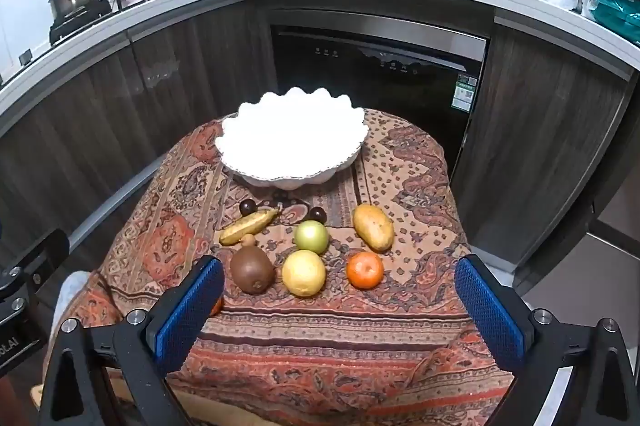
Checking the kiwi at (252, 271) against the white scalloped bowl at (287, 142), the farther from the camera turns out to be the white scalloped bowl.
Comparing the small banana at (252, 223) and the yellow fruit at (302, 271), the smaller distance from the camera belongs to the yellow fruit.
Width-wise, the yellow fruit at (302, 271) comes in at 53 millimeters.
